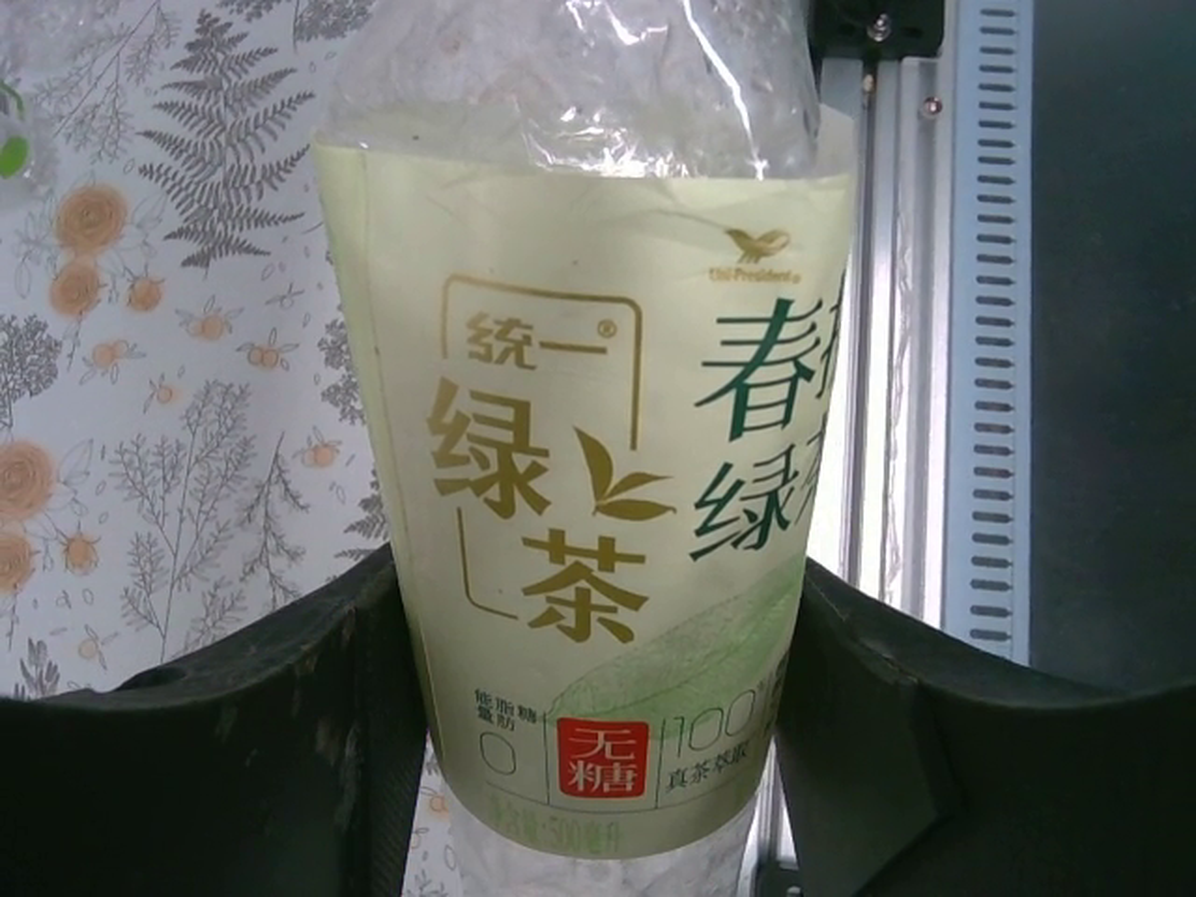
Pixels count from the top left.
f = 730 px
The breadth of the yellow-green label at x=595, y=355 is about 0.05m.
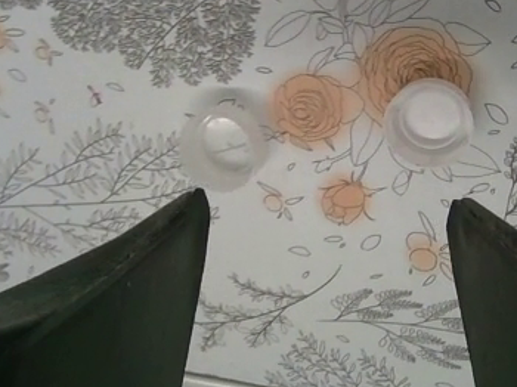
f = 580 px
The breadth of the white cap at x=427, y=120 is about 0.03m.
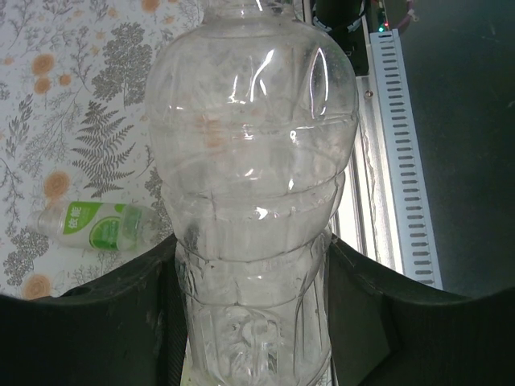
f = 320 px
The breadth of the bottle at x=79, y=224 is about 0.05m.
